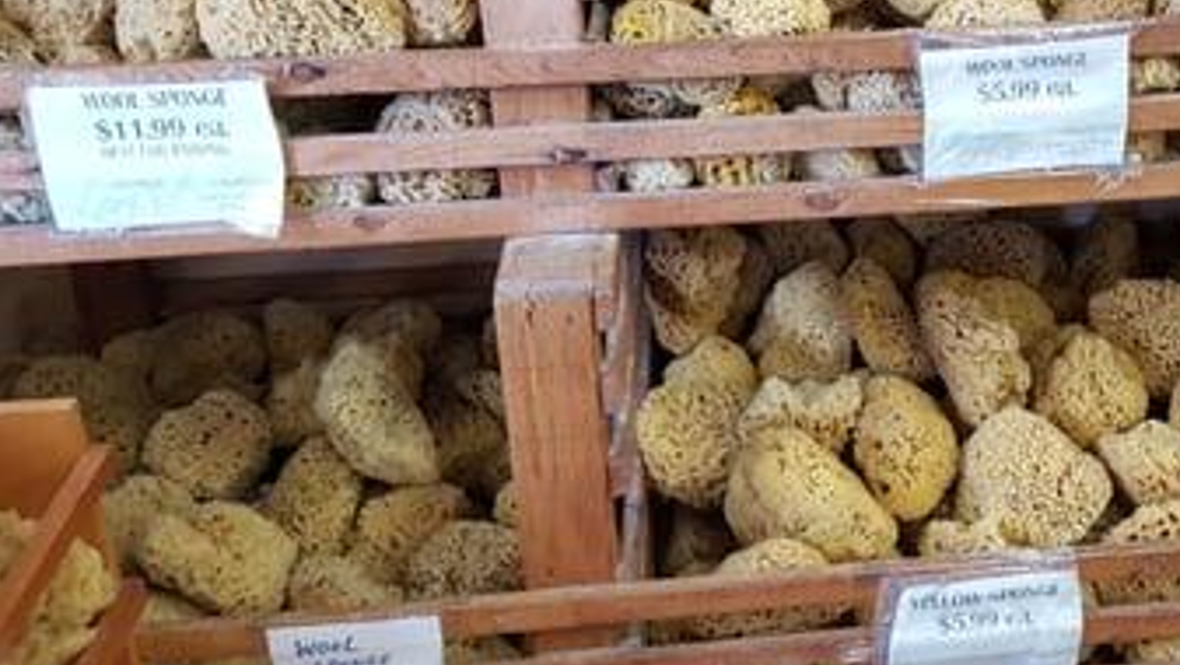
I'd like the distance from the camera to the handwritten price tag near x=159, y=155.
Approx. 137 centimeters
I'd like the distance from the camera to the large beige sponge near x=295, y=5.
Approx. 136 centimeters
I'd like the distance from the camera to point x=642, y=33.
Approx. 143 centimeters
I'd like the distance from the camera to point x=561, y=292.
Approx. 139 centimeters
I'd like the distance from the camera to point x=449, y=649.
Approx. 152 centimeters
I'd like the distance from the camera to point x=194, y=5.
Approx. 137 centimeters
